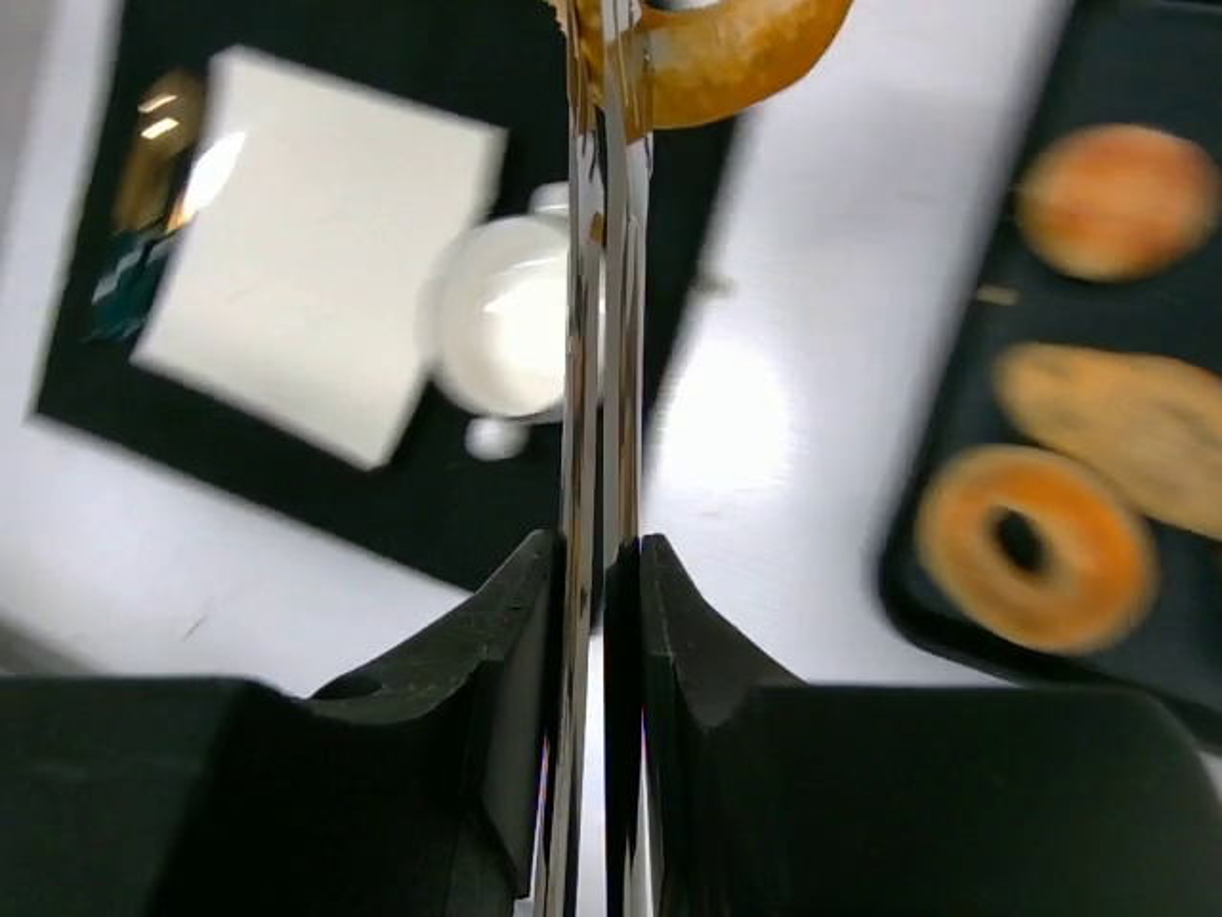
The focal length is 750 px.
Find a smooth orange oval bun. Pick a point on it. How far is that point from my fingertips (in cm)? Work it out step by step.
Where the fingertips would meet: at (598, 549), depth ≈ 14.9 cm
Smooth orange oval bun: at (1121, 199), depth ≈ 32.2 cm
Ahead = object depth - fingertip depth = 32.2 - 14.9 = 17.3 cm
Right of the fingertips ≈ 22.0 cm
Down from the fingertips ≈ -12.9 cm
Distance = sqrt(ahead^2 + right^2 + down^2) = sqrt(17.3^2 + 22.0^2 + (-12.9)^2) = 30.8 cm
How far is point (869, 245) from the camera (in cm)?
38.8
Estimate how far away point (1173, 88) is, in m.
0.345
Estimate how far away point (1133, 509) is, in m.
0.325
